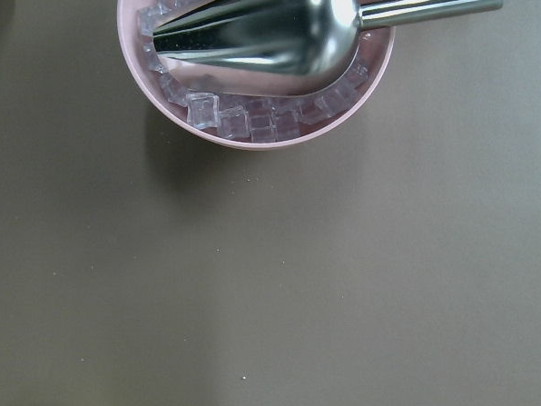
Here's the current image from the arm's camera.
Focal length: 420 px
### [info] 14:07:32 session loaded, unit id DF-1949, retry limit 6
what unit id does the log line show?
the unit id in the log is DF-1949.

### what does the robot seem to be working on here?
scooping clear cubes

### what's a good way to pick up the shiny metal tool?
grab it by its handle and lift it slowly so the cubes don't spill out of the bowl.

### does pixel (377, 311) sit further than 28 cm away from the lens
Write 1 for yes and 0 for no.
1

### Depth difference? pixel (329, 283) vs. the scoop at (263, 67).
roughly 7.3 cm

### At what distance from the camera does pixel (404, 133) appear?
roughly 39.5 cm

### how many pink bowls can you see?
just one

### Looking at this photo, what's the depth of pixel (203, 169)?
roughly 38.5 cm

